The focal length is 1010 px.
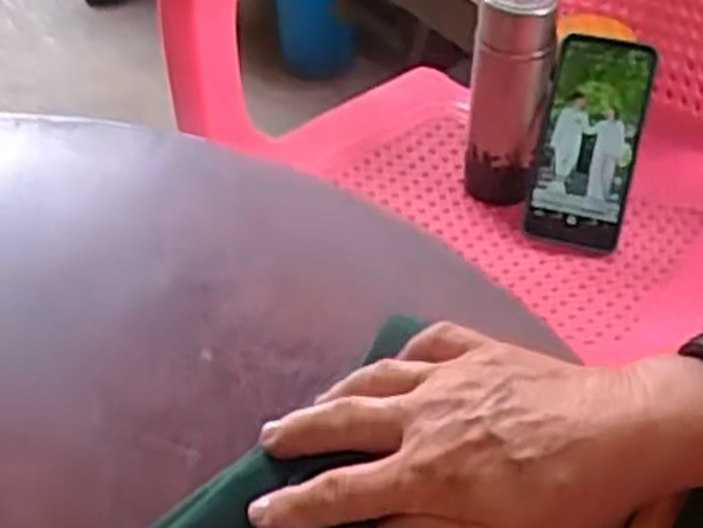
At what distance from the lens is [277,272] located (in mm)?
528

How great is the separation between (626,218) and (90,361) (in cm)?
46.7

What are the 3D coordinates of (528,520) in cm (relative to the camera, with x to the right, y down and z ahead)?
(6.1, 8.8, 34.1)

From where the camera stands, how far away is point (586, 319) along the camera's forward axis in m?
0.696

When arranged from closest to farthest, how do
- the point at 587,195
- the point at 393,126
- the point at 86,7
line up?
1. the point at 587,195
2. the point at 393,126
3. the point at 86,7

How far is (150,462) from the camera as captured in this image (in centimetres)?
44.1

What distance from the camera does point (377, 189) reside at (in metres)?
0.840

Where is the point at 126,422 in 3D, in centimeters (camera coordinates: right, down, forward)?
(-10.1, 7.2, 46.1)

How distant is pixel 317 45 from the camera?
1.555 metres

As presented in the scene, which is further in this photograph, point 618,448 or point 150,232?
point 150,232

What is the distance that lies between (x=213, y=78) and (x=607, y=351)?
369 millimetres

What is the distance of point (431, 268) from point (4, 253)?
0.746 ft

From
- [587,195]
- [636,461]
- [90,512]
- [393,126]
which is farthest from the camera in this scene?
[393,126]

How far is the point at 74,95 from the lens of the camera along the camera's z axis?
1.537 meters

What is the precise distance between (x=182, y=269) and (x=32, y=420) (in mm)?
111

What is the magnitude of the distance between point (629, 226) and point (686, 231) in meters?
0.044

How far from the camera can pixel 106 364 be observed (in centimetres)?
49.1

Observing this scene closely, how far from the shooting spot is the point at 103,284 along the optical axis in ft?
1.747

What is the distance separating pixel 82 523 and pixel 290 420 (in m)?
0.098

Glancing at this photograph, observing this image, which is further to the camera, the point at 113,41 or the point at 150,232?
the point at 113,41

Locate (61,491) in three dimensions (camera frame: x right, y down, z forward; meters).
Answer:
(-0.123, 0.097, 0.437)

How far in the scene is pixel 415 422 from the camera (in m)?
0.370

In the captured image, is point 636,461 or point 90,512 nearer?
point 636,461
